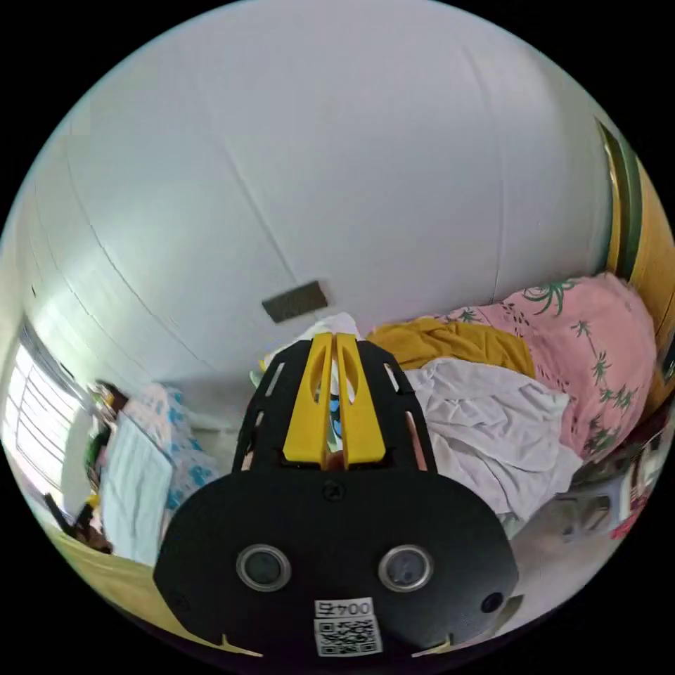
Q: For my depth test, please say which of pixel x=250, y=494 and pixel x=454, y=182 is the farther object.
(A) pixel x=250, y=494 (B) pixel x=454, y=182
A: B
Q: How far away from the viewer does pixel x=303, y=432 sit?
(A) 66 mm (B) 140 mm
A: A
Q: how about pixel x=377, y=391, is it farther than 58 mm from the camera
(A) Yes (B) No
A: A
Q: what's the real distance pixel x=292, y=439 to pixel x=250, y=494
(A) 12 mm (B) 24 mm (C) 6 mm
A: B
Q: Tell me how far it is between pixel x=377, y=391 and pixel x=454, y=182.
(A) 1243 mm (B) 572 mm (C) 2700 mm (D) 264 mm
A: B
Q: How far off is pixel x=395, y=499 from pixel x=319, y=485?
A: 21 mm
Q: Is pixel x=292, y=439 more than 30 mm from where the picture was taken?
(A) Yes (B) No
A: A
